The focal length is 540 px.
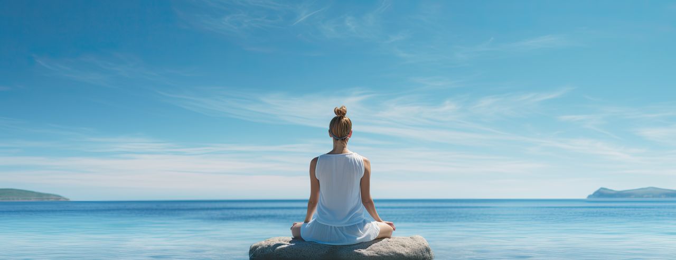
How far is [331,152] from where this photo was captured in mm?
7168

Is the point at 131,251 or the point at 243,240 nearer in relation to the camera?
the point at 131,251

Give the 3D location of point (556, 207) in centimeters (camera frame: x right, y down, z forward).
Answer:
(3172, 1124, 7894)

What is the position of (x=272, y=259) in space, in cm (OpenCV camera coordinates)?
(-95, 187, 786)

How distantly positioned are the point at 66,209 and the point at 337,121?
240 feet

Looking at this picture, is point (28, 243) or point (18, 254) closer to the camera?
point (18, 254)

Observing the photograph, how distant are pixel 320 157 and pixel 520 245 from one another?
7.99m

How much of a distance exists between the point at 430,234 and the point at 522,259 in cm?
791

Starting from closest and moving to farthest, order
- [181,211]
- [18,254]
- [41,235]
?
[18,254], [41,235], [181,211]

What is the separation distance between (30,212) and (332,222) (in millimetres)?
54048

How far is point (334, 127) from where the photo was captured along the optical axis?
704cm

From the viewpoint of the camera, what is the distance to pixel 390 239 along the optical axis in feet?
25.7

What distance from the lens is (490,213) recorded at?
145 ft

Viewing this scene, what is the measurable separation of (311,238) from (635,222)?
74.4ft

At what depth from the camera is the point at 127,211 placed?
59969 millimetres

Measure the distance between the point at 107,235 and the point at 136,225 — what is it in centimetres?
727

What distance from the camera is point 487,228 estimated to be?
69.7 feet

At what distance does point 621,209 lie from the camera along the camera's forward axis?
202 ft

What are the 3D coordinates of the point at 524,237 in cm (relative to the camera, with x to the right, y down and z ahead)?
(541, 312, 1579)

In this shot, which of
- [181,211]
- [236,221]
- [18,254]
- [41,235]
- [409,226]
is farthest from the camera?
[181,211]

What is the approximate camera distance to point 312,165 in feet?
23.7

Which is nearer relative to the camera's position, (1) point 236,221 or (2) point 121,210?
(1) point 236,221

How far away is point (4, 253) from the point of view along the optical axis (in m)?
11.6
